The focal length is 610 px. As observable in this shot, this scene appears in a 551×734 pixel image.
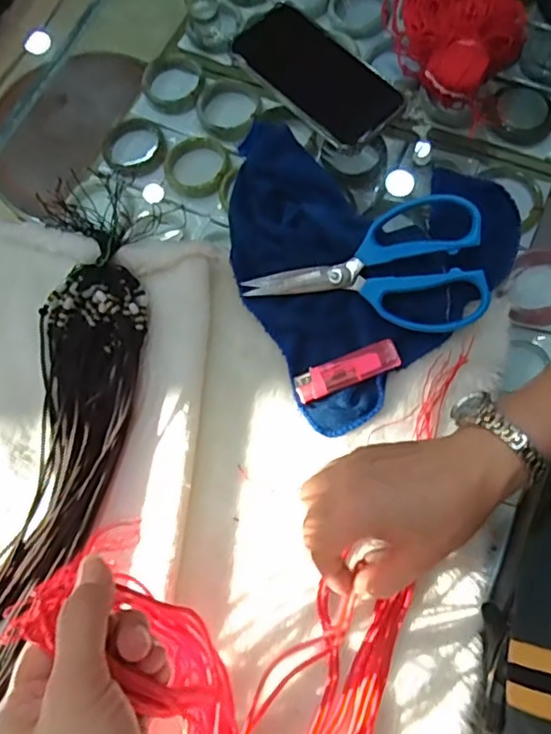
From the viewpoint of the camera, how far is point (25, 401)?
1.526 feet

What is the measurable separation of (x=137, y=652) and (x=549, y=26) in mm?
712

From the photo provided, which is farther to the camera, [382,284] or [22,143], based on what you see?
[22,143]

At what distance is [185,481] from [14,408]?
0.140 m

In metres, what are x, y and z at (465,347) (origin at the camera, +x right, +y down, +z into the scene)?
(0.142, -0.015, 0.443)

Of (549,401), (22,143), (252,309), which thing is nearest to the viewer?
(549,401)

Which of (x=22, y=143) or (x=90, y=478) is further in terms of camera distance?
(x=22, y=143)

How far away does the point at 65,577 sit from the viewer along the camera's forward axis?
0.302 m

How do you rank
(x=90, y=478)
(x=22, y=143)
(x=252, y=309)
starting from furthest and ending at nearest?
(x=22, y=143), (x=252, y=309), (x=90, y=478)

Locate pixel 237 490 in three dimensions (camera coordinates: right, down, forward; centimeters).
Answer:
(-2.6, 8.8, 44.7)

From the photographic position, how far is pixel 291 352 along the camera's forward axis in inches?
18.22

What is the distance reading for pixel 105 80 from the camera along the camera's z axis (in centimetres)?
89.9

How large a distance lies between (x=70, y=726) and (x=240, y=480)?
218mm

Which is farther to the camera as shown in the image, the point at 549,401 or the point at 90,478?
the point at 90,478

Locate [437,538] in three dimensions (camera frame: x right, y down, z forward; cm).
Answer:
(9.4, 9.8, 34.8)

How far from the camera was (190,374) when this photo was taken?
0.452 m

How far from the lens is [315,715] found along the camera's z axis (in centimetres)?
41.1

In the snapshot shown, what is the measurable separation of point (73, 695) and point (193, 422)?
0.216 m

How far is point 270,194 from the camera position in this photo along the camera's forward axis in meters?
0.499

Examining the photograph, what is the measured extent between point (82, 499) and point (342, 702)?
8.49 inches

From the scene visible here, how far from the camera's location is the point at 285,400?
45.9cm

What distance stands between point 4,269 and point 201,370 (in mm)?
177

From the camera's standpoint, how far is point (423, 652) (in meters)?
0.409
